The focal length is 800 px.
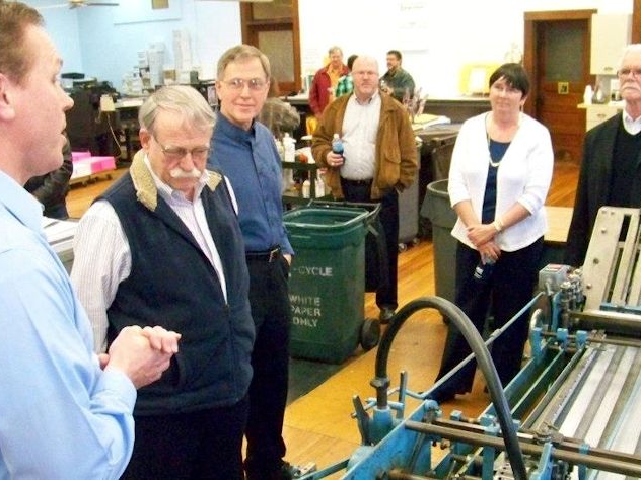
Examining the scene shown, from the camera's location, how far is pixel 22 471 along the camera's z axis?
0.96 metres

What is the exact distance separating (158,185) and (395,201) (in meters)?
2.76

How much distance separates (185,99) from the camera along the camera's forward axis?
1969 millimetres

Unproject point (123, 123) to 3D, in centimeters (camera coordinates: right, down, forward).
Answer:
(-262, -156, 1054)

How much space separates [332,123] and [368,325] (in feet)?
3.97

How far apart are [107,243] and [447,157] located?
4.80m

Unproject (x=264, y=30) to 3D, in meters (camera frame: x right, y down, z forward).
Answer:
(-0.78, -2.92, 11.07)

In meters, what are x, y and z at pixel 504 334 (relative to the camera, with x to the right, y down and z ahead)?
(0.78, 0.40, 3.39)

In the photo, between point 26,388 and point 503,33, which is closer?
point 26,388

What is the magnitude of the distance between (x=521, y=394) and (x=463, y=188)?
1389 millimetres

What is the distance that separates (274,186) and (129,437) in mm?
1726

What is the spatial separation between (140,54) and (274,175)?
988 centimetres

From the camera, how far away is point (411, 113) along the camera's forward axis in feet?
22.4

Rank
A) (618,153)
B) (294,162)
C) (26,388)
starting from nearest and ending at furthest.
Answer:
(26,388), (618,153), (294,162)

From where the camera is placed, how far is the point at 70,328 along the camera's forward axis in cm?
102

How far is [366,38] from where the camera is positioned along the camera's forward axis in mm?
10028

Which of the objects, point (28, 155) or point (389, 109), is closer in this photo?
point (28, 155)

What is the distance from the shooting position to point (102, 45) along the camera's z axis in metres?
12.4

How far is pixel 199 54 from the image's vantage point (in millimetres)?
11517

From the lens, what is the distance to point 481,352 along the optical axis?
137 cm

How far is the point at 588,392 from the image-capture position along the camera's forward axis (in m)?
1.98

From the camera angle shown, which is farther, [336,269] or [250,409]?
[336,269]

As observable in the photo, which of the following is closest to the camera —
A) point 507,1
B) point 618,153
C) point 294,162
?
point 618,153
